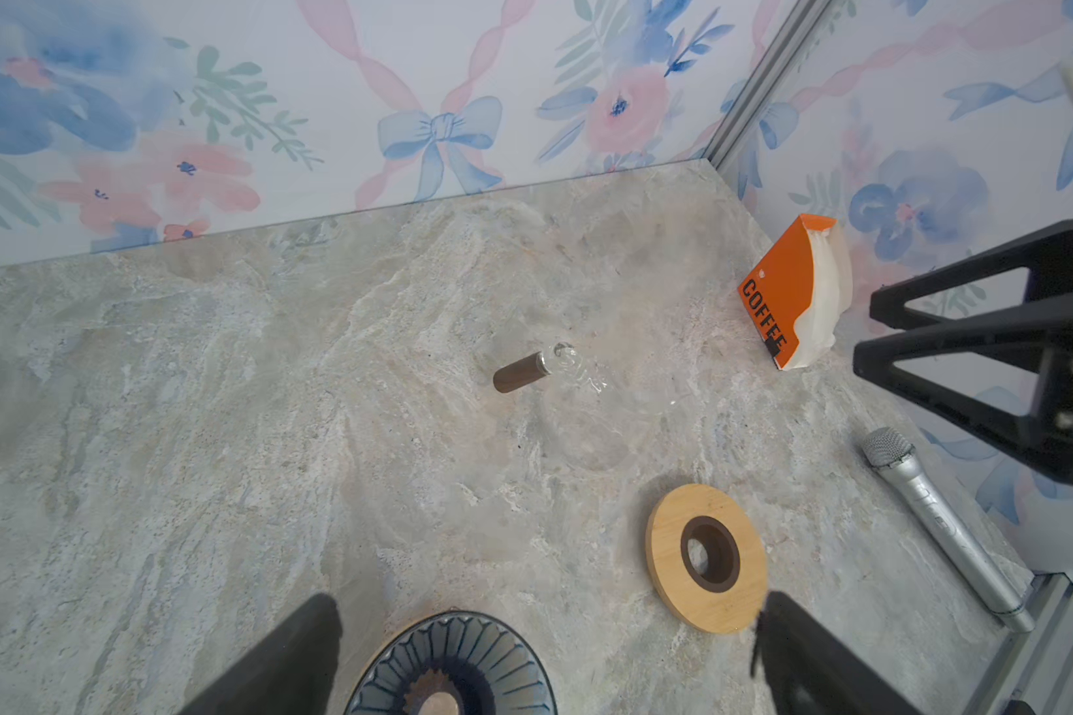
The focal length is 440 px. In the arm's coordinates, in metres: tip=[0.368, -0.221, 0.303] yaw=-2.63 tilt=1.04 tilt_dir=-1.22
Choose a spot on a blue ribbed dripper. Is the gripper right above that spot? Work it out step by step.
Blue ribbed dripper: pixel (449, 682)
Going straight down, the gripper lands at: (463, 639)
Error right in the image ≈ -0.001 m
Error up in the image ≈ -0.018 m
Image right, in the arm's axes = (cos(yaw), sin(yaw)) = (cos(-2.63), sin(-2.63)) = (-0.872, -0.490)
Image up, in the arm's axes = (-sin(yaw), cos(yaw)) = (0.490, -0.872)
Move = error right * image right + error up * image up = -0.001 * (-0.872, -0.490) + (-0.018) * (0.490, -0.872) = (-0.008, 0.016) m
Target = tip + move = (0.368, -0.221) + (-0.008, 0.016) = (0.360, -0.205) m
Length of the move = sqrt((-0.008)^2 + 0.016^2) = 0.018 m
Lined up (within 0.02 m)? 0.018 < 0.02, so yes
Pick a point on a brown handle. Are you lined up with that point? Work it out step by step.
Brown handle: pixel (522, 373)
Going straight down, the gripper lands at: (463, 639)
Error right in the image ≈ 0.041 m
Error up in the image ≈ 0.188 m
Image right, in the arm's axes = (cos(yaw), sin(yaw)) = (cos(-2.63), sin(-2.63)) = (-0.872, -0.490)
Image up, in the arm's axes = (-sin(yaw), cos(yaw)) = (0.490, -0.872)
Move = error right * image right + error up * image up = 0.041 * (-0.872, -0.490) + 0.188 * (0.490, -0.872) = (0.056, -0.184) m
Target = tip + move = (0.368, -0.221) + (0.056, -0.184) = (0.424, -0.405) m
Length of the move = sqrt(0.056^2 + (-0.184)^2) = 0.192 m
Lined up (within 0.02 m)? 0.192 >= 0.02, so no
